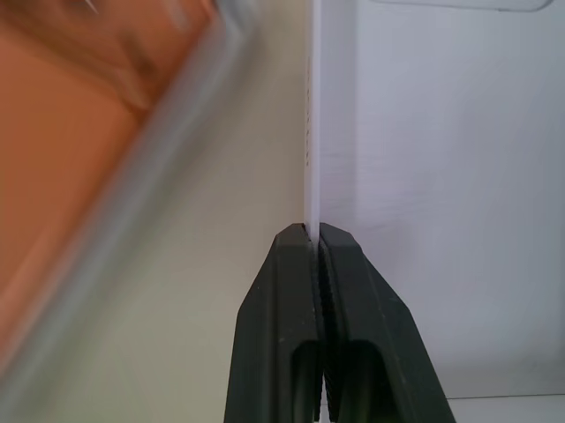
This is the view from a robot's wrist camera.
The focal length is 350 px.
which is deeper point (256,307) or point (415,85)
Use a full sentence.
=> Checking point (256,307) against point (415,85), the farther from the camera turns out to be point (415,85).
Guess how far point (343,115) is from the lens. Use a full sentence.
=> The distance between the camera and point (343,115) comes out to 11.7 cm.
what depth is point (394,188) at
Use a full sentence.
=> Point (394,188) lies at roughly 11.4 cm from the camera.
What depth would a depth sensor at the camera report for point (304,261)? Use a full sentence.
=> The distance from the camera to point (304,261) is 7.3 cm.
